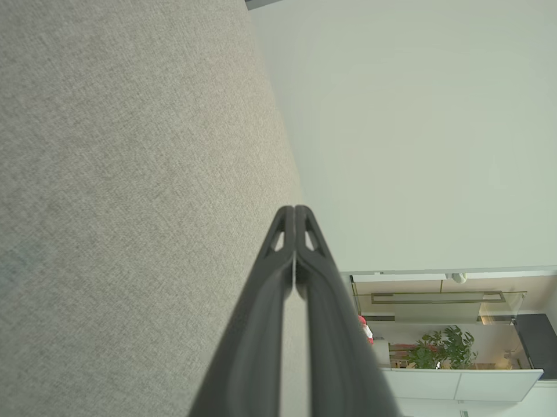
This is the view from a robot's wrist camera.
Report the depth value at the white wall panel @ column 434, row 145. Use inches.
about 26.3 in

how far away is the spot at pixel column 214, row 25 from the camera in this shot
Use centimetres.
about 23.9 cm

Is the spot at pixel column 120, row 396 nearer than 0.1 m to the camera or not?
no

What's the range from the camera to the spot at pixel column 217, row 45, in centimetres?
about 23.9 cm

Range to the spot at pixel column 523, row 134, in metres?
about 0.608 m

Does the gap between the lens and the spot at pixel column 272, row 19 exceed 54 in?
no

